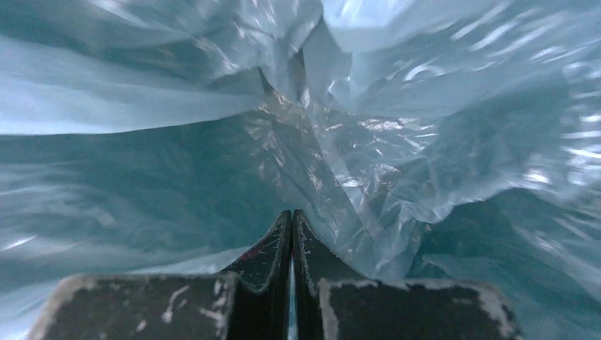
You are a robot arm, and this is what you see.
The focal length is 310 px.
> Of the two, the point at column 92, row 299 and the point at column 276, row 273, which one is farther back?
point at column 276, row 273
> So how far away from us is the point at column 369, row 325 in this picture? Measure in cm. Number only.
3.0
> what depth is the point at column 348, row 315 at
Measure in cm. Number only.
3.0
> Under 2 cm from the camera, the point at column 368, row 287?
No.
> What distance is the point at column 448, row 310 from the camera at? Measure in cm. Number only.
3.1
